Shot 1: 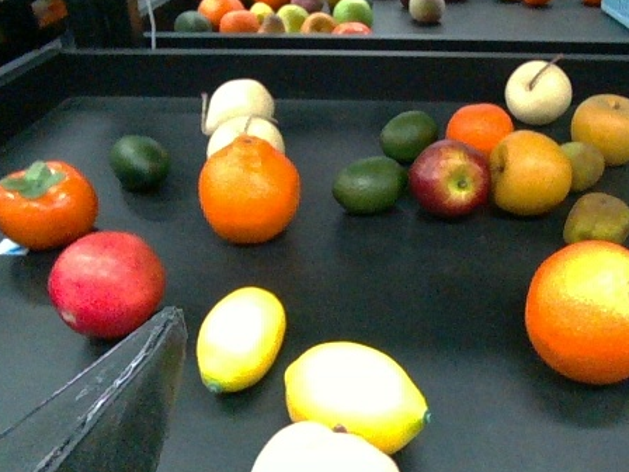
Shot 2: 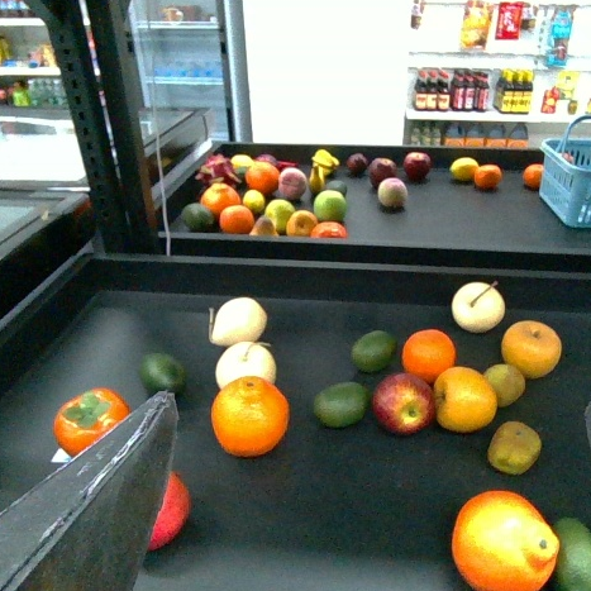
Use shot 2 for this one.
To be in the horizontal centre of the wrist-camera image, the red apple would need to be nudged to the left.
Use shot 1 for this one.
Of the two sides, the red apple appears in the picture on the left.
